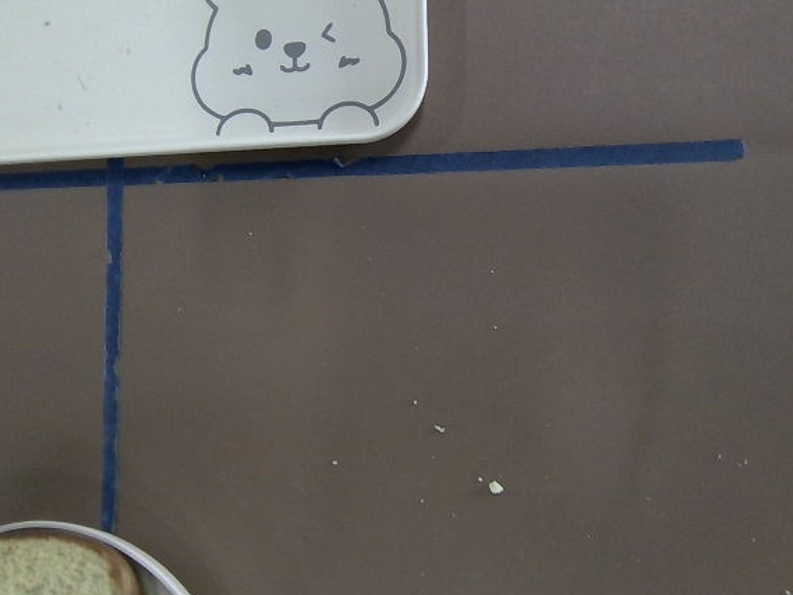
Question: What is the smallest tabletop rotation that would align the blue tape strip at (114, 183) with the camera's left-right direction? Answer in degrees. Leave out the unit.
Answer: 90

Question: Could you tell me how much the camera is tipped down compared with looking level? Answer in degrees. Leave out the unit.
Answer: 79

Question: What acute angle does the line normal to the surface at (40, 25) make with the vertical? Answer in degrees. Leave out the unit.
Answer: 1

